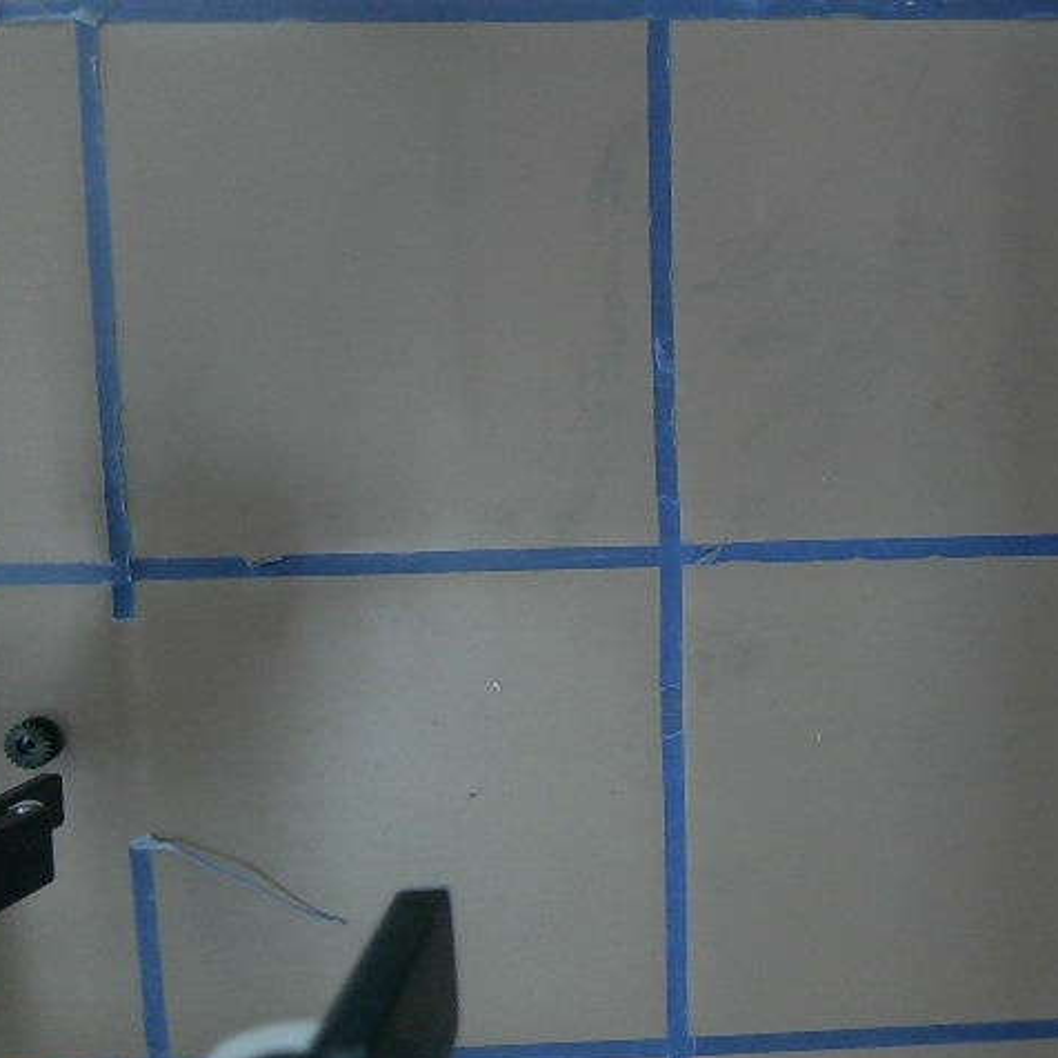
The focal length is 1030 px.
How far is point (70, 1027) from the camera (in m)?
0.486
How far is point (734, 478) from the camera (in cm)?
47.2
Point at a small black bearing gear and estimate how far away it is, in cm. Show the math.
Pixel: (36, 739)
Edges: (13, 762), (52, 723)
Span in pixels = sqrt((52 - 13)^2 + (762 - 723)^2) = 55 px
Real span: about 2.4 cm
Depth = focal length * real span / span in pixels = 1030 * 2.4 / 55 = 44.9 cm
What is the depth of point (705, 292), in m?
0.462
